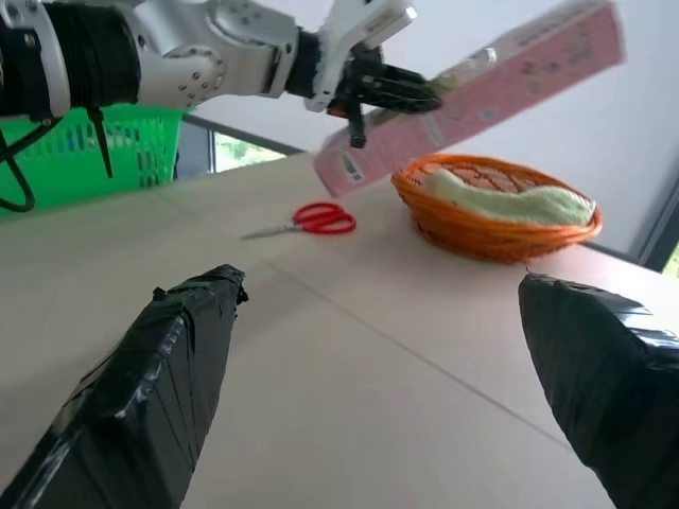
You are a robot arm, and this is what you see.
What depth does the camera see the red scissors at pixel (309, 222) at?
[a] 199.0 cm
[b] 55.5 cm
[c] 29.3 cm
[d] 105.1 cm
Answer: [b] 55.5 cm
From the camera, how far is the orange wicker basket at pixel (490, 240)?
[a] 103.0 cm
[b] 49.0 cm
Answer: [b] 49.0 cm
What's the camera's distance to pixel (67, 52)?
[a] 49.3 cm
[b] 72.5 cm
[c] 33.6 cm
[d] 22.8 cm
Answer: [d] 22.8 cm
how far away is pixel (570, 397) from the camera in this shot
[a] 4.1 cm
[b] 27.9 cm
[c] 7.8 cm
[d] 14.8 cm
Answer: [c] 7.8 cm
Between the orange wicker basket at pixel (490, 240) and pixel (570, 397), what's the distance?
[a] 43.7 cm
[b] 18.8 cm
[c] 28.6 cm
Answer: [a] 43.7 cm
